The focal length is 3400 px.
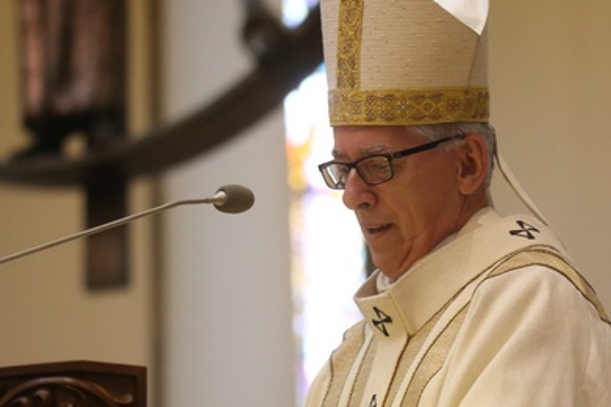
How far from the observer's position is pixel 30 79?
1431 cm

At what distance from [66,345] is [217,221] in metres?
2.47

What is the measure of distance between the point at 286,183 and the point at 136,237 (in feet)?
7.84

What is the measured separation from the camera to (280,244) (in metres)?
15.5

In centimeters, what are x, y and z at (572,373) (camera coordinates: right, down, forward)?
(40, 25, 507)

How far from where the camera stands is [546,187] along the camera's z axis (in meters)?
19.5

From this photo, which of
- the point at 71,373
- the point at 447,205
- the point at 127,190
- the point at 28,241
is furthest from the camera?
the point at 28,241

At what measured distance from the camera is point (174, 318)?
16.5m

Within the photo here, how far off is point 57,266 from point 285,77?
611 cm

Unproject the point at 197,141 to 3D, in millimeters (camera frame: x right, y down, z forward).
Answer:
(-424, -243, 13403)

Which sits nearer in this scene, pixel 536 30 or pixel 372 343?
pixel 372 343

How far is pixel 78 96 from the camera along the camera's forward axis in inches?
558

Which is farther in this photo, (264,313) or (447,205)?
(264,313)

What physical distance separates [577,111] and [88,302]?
3311 mm

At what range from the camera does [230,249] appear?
51.5ft

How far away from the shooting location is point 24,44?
14.5 meters

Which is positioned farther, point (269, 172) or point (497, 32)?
point (497, 32)

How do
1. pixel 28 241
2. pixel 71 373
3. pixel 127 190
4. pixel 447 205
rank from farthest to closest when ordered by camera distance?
pixel 28 241 → pixel 127 190 → pixel 447 205 → pixel 71 373

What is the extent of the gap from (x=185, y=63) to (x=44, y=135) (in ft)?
8.33

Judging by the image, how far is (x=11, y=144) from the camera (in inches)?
728

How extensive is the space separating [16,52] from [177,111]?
1.77 meters

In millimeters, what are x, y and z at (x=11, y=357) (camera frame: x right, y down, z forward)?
(-1553, 814, 18018)

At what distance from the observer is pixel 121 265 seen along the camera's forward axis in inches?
637
